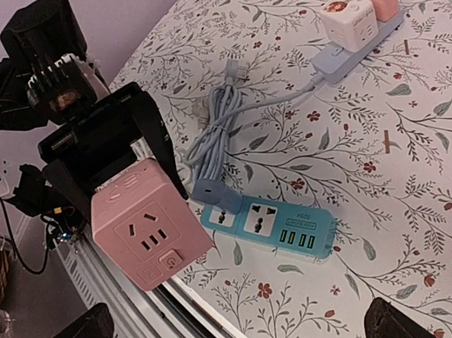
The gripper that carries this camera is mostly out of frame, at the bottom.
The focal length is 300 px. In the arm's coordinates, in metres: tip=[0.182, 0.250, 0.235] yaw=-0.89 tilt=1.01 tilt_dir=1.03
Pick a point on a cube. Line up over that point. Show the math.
Cube: at (151, 228)
Spot straight below the gripper: (343, 308)
Offset right in the image ~ -0.074 m
Offset up in the image ~ 0.053 m
Image right, in the arm's axes = (cos(yaw), sin(yaw)) = (cos(-0.89), sin(-0.89)) = (0.629, -0.777)
Image up, in the arm's axes = (-sin(yaw), cos(yaw)) = (0.777, 0.629)
Move = offset right * image right + offset up * image up = -0.074 * (0.629, -0.777) + 0.053 * (0.777, 0.629) = (-0.005, 0.091) m
Target = tip + move = (0.182, 0.250) + (-0.005, 0.091) = (0.177, 0.341) m
Distance to move = sqrt((-0.005)**2 + 0.091**2) = 0.091 m
Lined up to begin with (within 0.02 m)? 0.091 >= 0.02, so no
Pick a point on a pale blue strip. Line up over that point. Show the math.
Pale blue strip: at (333, 61)
Spot straight below the gripper: (343, 308)
Offset right in the image ~ 0.044 m, ignoring height (the point only appears left of the landing spot because of the viewpoint)
Offset up in the image ~ 0.301 m
Image right, in the arm's axes = (cos(yaw), sin(yaw)) = (cos(-0.89), sin(-0.89)) = (0.629, -0.777)
Image up, in the arm's axes = (-sin(yaw), cos(yaw)) = (0.777, 0.629)
Move = offset right * image right + offset up * image up = 0.044 * (0.629, -0.777) + 0.301 * (0.777, 0.629) = (0.262, 0.155) m
Target = tip + move = (0.182, 0.250) + (0.262, 0.155) = (0.444, 0.405) m
Distance to move = sqrt(0.262**2 + 0.155**2) = 0.304 m
Lined up to begin with (within 0.02 m)? 0.304 >= 0.02, so no
